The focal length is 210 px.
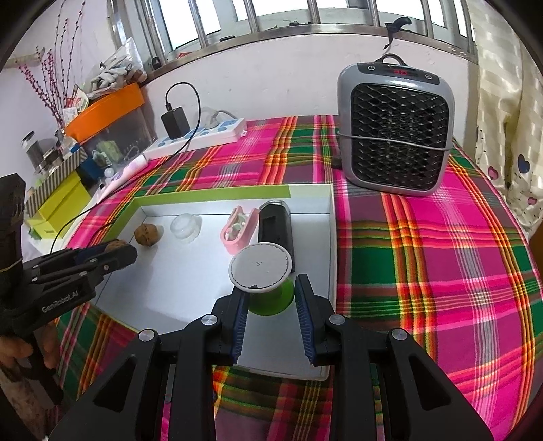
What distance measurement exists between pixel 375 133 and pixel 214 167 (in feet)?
0.74

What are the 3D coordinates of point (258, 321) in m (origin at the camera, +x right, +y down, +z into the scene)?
(-0.008, 0.066, 0.137)

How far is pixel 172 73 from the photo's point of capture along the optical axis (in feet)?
1.34

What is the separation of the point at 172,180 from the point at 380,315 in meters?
0.33

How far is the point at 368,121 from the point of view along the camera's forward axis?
0.15 m

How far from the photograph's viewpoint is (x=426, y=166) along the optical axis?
0.485ft

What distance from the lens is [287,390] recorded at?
0.10 m

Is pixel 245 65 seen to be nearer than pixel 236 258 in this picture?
No

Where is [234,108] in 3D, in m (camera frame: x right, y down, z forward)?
(-0.092, -0.308, 0.472)

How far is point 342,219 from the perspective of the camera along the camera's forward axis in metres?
0.19

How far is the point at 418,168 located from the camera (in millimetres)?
155

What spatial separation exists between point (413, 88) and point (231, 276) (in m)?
0.19

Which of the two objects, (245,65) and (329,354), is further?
(245,65)

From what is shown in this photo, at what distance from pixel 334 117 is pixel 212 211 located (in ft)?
1.10

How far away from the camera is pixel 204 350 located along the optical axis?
62 millimetres

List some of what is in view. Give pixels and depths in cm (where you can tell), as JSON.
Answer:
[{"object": "black block", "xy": [276, 224], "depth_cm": 16.5}, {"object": "grey fan heater", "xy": [395, 131], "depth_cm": 14.3}, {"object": "clear round jar", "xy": [185, 226]}, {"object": "pink case", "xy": [239, 231], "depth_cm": 18.8}, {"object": "black charger", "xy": [176, 123], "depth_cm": 37.4}]

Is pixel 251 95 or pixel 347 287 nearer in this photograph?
pixel 347 287

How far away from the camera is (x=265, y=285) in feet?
0.32
